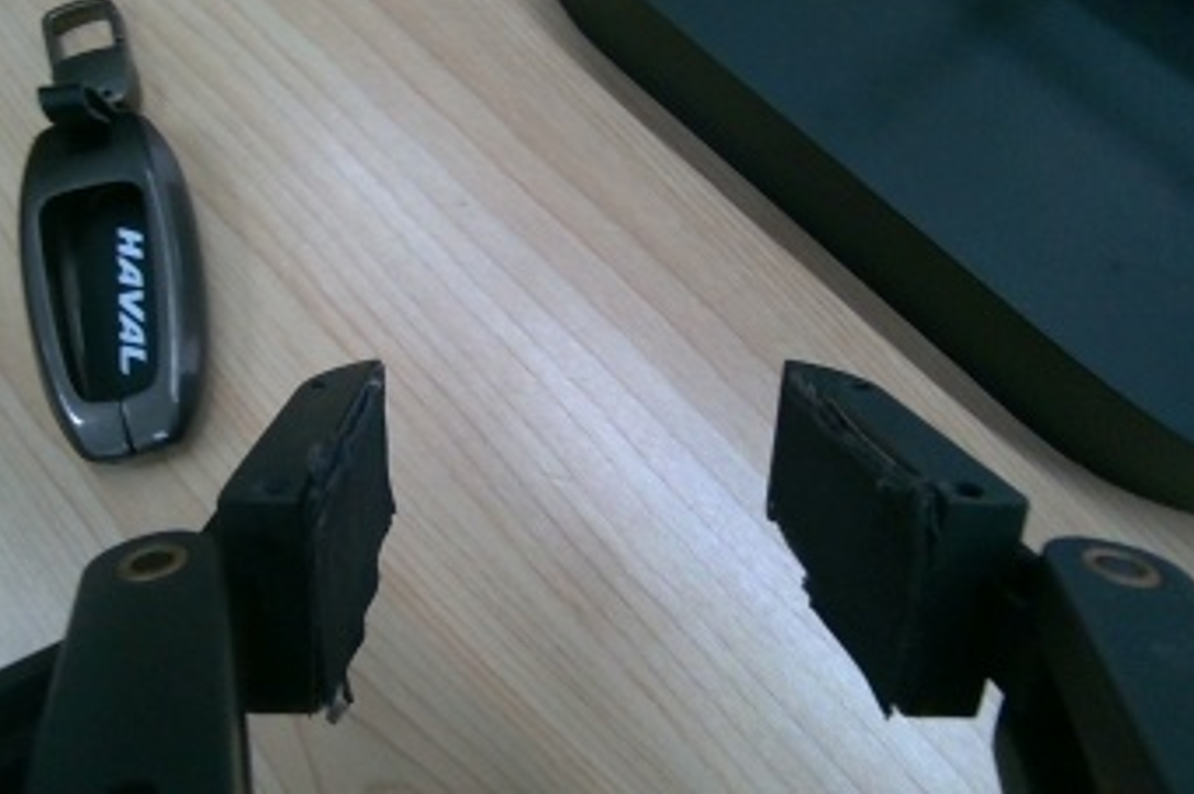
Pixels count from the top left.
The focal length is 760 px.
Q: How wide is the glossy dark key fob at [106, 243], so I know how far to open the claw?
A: I'd estimate 3.9cm.
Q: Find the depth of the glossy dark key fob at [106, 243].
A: Maybe 18.3cm.
